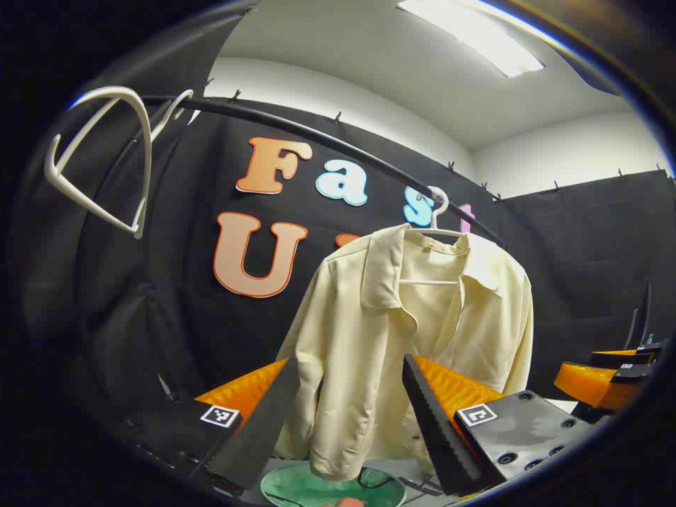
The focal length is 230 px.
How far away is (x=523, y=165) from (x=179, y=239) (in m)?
2.453

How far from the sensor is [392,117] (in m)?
1.455

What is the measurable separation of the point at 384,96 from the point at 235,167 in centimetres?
161.3

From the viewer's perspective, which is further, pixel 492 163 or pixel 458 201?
pixel 492 163

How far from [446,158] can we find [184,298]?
7.002ft

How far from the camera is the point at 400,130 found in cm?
146.3

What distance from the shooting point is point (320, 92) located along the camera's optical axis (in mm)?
1202

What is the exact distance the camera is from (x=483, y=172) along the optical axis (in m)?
1.779

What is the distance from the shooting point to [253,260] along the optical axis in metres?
0.718

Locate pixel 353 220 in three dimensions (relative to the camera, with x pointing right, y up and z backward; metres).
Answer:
(0.057, 0.142, -0.851)

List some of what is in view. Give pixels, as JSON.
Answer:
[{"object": "bright rectangular light panel", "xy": [471, 35]}]

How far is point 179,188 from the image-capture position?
0.662 meters

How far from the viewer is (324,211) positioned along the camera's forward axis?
2.707ft

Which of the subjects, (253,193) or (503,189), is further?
(503,189)

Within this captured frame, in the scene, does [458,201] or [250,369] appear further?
[458,201]

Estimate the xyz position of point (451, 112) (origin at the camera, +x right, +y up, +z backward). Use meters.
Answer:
(1.003, 1.472, -1.468)

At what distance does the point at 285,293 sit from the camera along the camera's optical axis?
2.401 feet

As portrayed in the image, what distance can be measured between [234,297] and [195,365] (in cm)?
37.5
